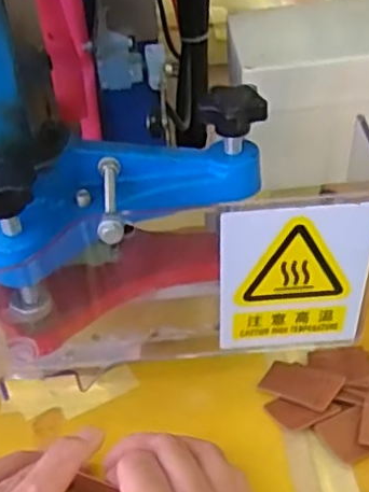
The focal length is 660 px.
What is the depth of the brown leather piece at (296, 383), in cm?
43.9
